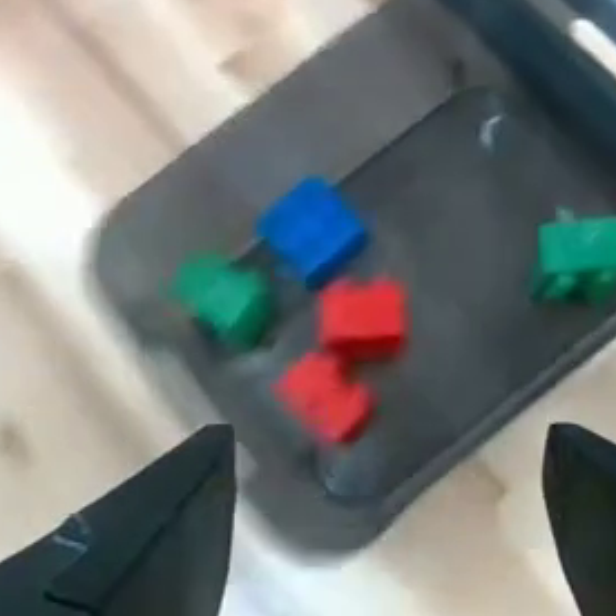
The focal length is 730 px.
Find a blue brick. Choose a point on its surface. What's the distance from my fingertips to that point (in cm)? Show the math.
Where the fingertips would meet: at (409, 465), depth ≈ 10.9 cm
Blue brick: at (309, 224), depth ≈ 29.8 cm
Ahead = object depth − fingertip depth = 29.8 − 10.9 = 18.9 cm
Right of the fingertips ≈ -2.3 cm
Down from the fingertips ≈ -6.6 cm
Total distance = √(ahead² + right² + down²) = √(18.9² + (-2.3)² + (-6.6)²) = 20.2 cm
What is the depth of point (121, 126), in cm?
34.3
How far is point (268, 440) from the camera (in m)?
0.305
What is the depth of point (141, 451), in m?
0.310
